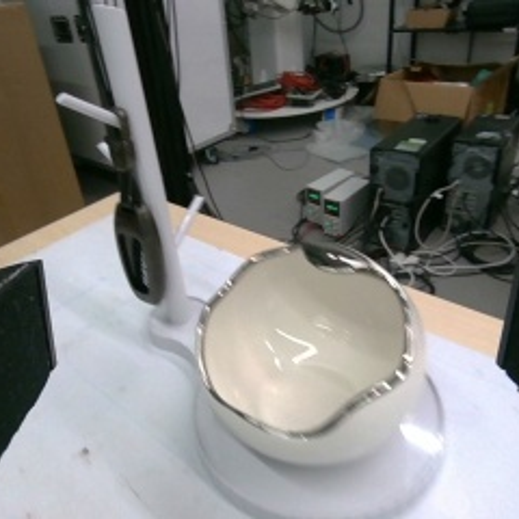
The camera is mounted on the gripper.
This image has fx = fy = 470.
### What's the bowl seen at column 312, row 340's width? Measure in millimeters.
About 125 mm, judging by the image.

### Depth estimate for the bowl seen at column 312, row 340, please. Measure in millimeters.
Its depth is about 328 mm.

